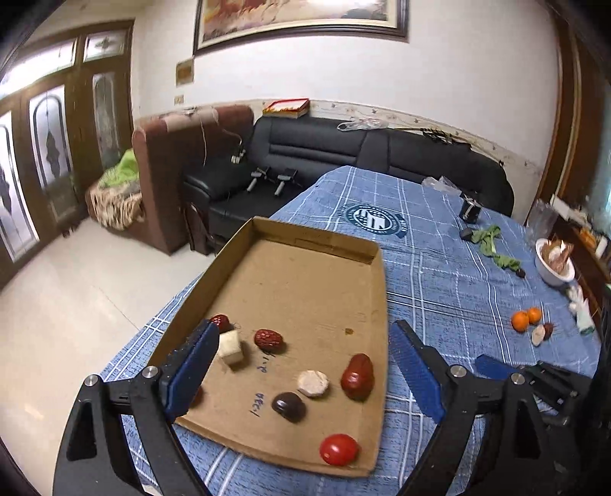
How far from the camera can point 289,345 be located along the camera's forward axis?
0.777ft

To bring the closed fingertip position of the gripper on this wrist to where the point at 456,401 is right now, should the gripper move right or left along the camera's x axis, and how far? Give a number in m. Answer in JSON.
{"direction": "right", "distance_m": 0.049}

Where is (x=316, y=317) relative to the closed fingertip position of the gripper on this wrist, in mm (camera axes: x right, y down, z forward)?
(14, 37, 140)

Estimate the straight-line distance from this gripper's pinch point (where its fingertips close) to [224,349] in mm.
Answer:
111

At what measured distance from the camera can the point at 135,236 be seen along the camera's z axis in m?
1.563

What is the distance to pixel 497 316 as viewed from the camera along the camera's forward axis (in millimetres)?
278

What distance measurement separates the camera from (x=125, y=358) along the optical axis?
192 mm

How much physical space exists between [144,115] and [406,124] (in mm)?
3056

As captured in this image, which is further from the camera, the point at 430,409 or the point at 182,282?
the point at 182,282

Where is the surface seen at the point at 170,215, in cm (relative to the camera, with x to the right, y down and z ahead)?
(-88.4, -27.1, 136.0)

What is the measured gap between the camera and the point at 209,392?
0.604 ft

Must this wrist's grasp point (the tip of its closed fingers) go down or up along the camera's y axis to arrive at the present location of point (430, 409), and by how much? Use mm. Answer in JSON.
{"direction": "down", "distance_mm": 19}

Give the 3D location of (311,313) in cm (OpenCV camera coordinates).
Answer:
(0.9, 6.7, 27.5)

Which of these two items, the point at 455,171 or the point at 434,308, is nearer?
the point at 434,308

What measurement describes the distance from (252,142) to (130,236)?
52.59 inches

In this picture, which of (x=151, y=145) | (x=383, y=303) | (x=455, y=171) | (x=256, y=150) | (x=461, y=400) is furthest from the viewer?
(x=256, y=150)

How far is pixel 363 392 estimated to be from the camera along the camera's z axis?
185 millimetres

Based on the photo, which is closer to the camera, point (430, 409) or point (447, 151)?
point (430, 409)

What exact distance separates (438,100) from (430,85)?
0.369 feet

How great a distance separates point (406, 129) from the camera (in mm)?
1284

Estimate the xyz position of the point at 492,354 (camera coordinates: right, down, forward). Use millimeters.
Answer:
(262, 136, 226)

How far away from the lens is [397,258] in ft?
1.232

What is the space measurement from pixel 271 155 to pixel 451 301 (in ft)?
4.877

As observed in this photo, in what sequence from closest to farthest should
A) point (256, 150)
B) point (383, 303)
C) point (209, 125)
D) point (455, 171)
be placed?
point (383, 303)
point (455, 171)
point (209, 125)
point (256, 150)

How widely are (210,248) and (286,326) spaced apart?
1418 millimetres

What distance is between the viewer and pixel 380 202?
1.837ft

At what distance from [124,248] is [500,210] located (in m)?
2.761
